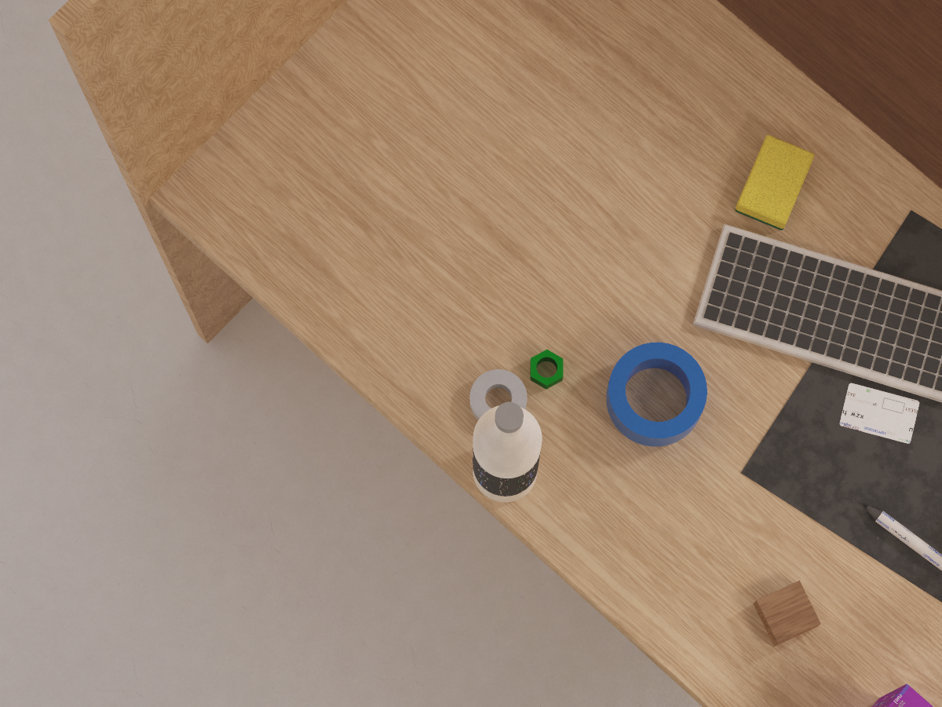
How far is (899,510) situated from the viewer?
2.62 metres

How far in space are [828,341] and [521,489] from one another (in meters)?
0.41

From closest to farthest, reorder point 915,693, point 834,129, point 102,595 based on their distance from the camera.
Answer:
1. point 915,693
2. point 834,129
3. point 102,595

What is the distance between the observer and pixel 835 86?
133.05 inches

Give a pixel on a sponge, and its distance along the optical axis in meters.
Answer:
[774, 182], 2.686 meters

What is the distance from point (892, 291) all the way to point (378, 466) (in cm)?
95.5

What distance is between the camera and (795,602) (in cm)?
256.2

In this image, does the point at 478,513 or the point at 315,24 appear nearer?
the point at 315,24

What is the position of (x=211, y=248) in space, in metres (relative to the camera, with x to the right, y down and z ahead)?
(-0.314, -0.127, 2.697)

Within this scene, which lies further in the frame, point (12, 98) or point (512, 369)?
point (12, 98)

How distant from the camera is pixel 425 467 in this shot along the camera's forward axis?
3.33 meters

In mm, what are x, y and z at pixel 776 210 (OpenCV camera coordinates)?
(367, -172, 2678)

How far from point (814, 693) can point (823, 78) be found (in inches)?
45.82

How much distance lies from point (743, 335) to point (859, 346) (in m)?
0.14

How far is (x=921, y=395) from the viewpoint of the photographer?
104.18 inches

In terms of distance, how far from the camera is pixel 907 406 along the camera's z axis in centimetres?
264.7

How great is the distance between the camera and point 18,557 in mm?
3299

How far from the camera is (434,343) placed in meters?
2.67
